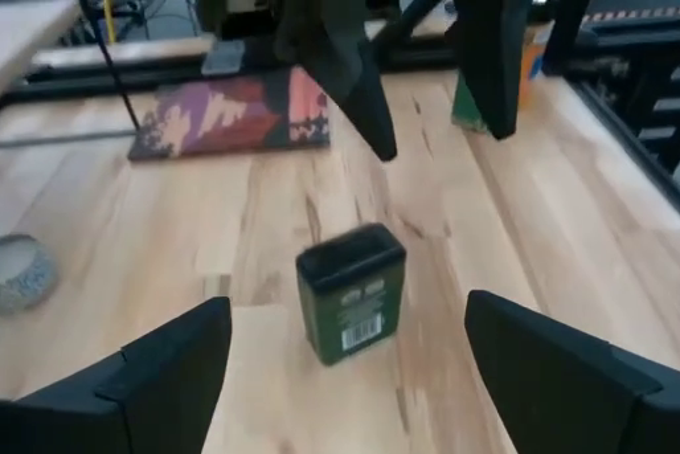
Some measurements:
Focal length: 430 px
Point to a small round jar, then give the depth in centimeters.
(8, 270), 31.4 centimetres
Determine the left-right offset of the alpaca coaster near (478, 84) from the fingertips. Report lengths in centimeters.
can't see any alpaca coaster
